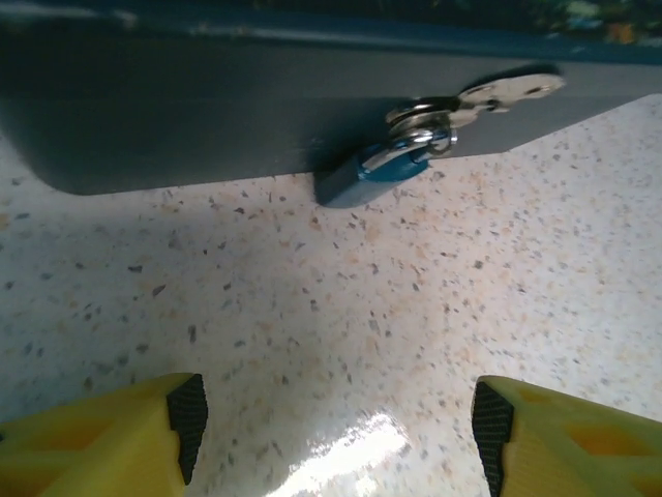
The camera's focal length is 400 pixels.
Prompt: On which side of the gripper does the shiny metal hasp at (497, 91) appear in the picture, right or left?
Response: right

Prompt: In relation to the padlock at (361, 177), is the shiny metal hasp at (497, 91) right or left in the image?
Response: right

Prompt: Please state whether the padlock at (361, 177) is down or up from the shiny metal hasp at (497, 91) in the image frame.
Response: down

